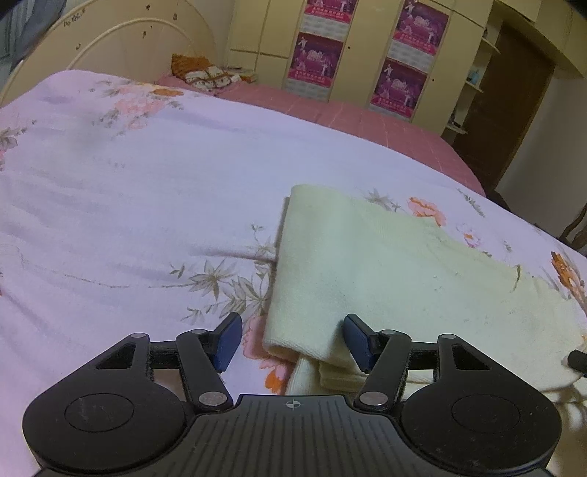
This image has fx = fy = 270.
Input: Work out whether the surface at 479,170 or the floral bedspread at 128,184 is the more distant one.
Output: the surface at 479,170
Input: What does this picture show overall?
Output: A black gripper is in front of a pale folded cloth lying on a floral sheet, with patterned panels and shelves in the background.
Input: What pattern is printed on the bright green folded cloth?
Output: The cloth is plain off-white, not green.
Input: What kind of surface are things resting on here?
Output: They are on what looks like a bed covered with a pale lilac floral sheet.
